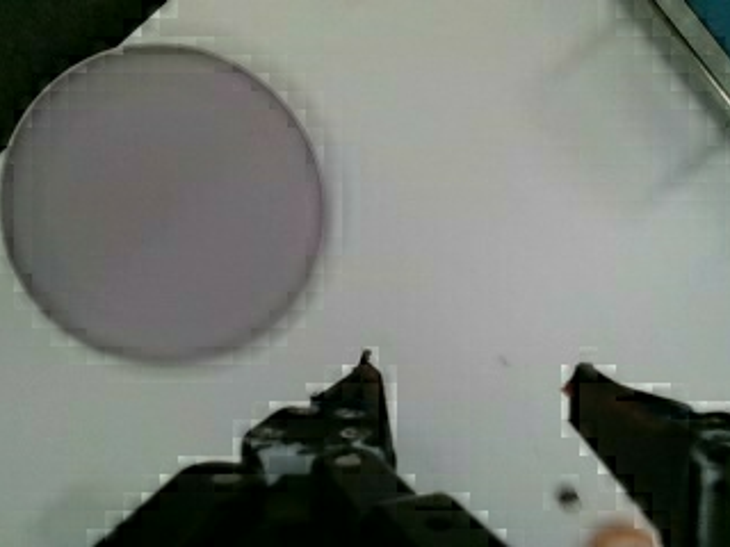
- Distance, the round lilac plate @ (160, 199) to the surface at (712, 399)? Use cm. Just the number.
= 44.5
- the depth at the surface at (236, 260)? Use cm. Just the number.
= 50.6
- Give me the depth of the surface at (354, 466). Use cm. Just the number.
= 11.0
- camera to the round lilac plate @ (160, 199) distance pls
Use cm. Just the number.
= 49.6
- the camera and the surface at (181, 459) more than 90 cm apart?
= No
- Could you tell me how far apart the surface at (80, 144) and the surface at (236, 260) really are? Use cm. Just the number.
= 13.4
